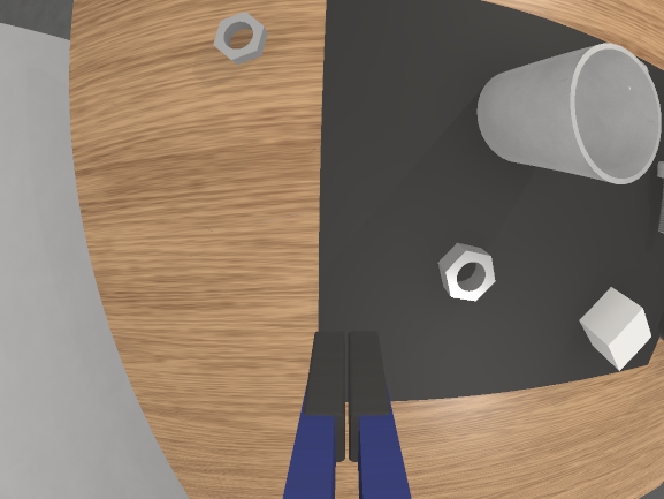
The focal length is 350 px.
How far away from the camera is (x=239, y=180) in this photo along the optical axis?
0.814 ft

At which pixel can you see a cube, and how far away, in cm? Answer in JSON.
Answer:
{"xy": [616, 327], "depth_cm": 24.3}

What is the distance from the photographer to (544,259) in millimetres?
267

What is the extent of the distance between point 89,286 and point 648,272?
780 millimetres

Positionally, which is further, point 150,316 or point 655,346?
point 655,346

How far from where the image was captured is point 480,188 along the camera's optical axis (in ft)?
0.818

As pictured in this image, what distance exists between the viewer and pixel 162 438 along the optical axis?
0.334m

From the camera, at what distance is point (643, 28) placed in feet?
0.636

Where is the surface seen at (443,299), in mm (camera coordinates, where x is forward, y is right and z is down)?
(278, 93, 41)

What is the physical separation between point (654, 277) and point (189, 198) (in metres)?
0.482

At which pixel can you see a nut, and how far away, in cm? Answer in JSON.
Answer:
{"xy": [476, 279], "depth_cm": 26.1}

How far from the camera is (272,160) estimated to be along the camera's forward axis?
24.4cm

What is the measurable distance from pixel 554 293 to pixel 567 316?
38 millimetres

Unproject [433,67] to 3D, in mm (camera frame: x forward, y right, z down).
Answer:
(222, 72, -133)

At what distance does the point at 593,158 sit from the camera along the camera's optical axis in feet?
0.575

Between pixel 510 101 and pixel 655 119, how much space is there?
9.2 centimetres

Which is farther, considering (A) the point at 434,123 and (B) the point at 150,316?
(B) the point at 150,316

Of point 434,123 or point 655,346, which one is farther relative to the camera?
point 655,346

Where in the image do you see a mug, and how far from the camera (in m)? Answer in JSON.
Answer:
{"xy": [604, 114], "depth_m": 0.168}

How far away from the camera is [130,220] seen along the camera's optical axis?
0.841ft
